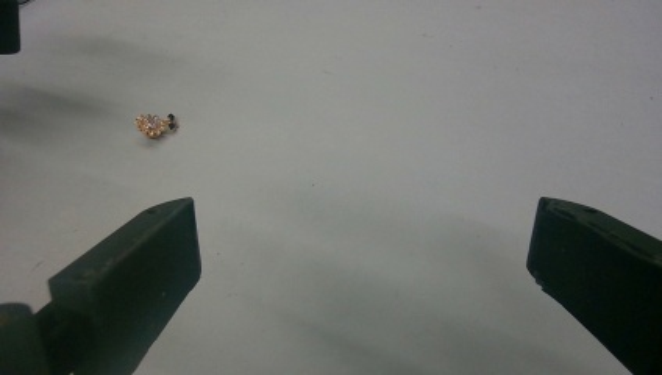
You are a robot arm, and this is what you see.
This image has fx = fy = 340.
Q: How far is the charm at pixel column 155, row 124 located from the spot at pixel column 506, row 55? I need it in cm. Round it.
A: The distance from the charm at pixel column 155, row 124 to the spot at pixel column 506, row 55 is 20 cm.
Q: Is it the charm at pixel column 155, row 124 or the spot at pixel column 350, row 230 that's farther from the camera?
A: Depth comparison of the charm at pixel column 155, row 124 and the spot at pixel column 350, row 230: the farther is the charm at pixel column 155, row 124.
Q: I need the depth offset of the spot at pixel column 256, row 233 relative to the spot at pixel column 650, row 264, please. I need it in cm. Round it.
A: Seen from the camera, the spot at pixel column 256, row 233 lies further off than the spot at pixel column 650, row 264 by about 8 cm.
